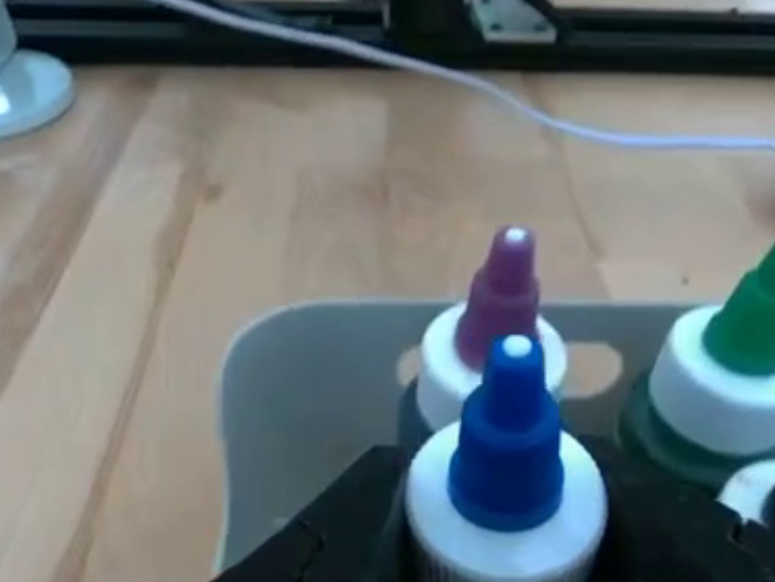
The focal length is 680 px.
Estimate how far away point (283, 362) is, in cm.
15.4
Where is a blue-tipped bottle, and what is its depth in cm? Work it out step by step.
Location: (501, 489)
Opposite edges: (411, 522), (604, 530)
Size in the image = sqrt((604 - 411)^2 + (530 - 522)^2) = 193 px
Physical size ≈ 2.4 cm
Distance = focal length * physical size / size in the image = 680 * 2.4 / 193 = 8.5 cm
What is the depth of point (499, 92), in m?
0.420
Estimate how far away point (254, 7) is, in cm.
45.3
